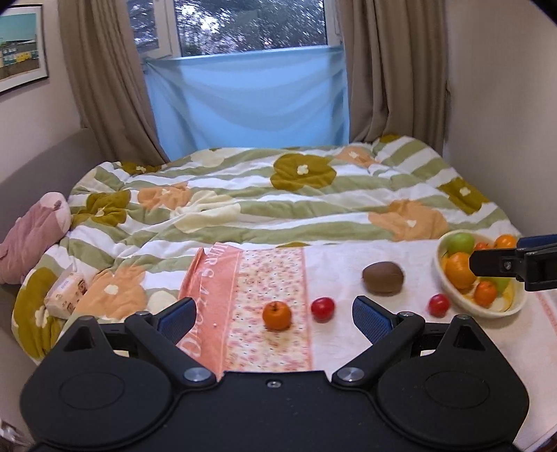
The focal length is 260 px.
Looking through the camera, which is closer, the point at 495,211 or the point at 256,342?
the point at 256,342

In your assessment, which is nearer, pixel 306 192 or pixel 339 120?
pixel 306 192

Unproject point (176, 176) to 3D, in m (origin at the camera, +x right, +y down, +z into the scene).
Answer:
(-0.474, -0.313, 1.174)

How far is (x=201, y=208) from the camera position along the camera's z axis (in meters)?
0.92

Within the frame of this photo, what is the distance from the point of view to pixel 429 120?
1.23 metres

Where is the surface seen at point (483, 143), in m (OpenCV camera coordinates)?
(1.062, -0.500, 0.928)

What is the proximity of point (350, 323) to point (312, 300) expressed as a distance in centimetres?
6.5

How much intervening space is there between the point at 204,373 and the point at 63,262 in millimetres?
904

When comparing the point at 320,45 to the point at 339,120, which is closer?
the point at 320,45

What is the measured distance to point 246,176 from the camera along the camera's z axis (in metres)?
1.07

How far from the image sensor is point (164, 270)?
74.3cm

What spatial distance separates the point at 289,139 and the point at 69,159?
1262 millimetres

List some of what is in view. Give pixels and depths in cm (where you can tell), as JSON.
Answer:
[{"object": "tissue pack", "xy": [66, 295], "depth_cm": 54.5}, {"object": "flowered quilt", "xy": [279, 194], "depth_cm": 94.4}, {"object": "pink plush toy", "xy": [31, 240]}, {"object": "small orange fruit", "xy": [276, 315], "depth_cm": 32.7}, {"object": "brown kiwi", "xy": [383, 278], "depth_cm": 35.1}]

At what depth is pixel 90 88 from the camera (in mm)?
1013

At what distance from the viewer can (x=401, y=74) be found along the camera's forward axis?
100.5 centimetres

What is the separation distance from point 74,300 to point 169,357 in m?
0.76

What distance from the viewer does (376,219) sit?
79.0 cm

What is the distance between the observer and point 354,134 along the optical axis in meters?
1.33
